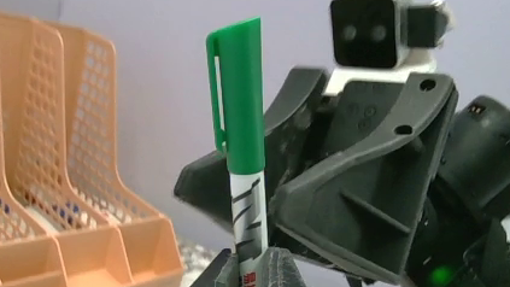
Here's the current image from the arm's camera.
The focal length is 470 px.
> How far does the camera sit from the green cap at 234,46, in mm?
121 millimetres.
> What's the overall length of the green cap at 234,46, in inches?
1.6 inches.
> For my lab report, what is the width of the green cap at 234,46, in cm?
1.4 centimetres.
